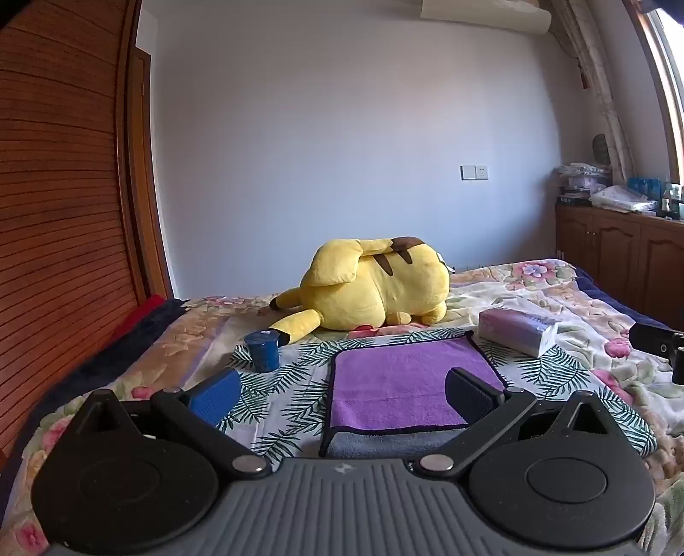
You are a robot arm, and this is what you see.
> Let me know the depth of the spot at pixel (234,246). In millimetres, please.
1847 mm
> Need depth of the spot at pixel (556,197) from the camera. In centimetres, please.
169.5 cm
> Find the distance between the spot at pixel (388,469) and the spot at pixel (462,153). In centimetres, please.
194.9 cm
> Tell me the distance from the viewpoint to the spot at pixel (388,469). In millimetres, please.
61 mm
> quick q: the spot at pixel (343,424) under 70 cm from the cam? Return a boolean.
true
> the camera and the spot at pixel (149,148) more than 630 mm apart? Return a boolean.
true
